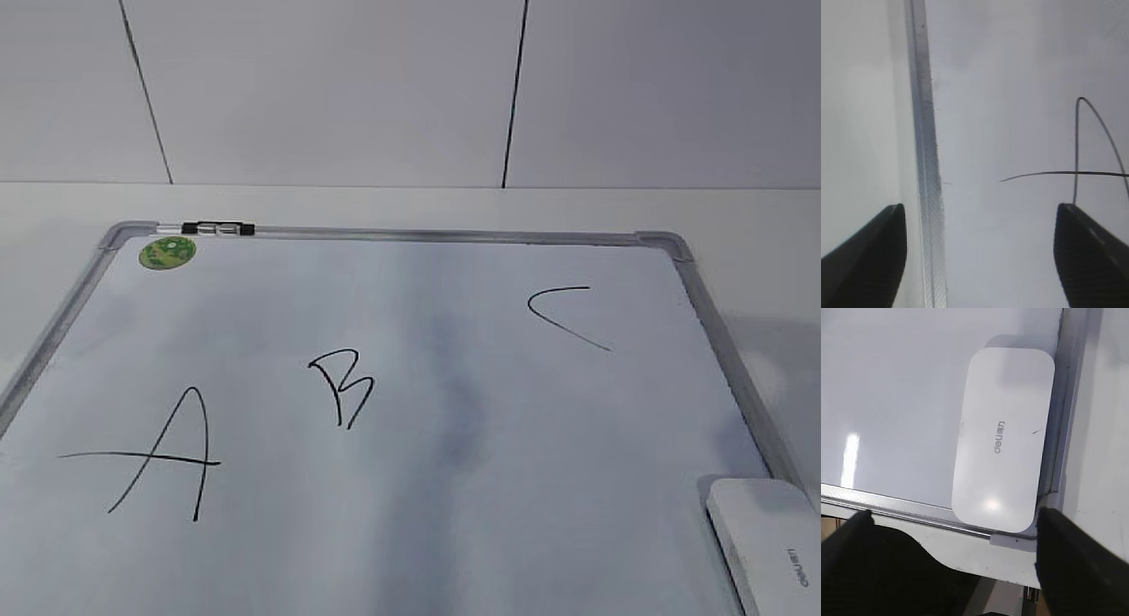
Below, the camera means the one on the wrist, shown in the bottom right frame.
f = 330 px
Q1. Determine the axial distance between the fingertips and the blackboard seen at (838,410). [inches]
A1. Roughly 8.0 in

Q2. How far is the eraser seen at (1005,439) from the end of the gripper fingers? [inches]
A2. Roughly 5.0 in

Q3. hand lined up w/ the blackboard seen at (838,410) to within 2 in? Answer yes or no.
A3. No

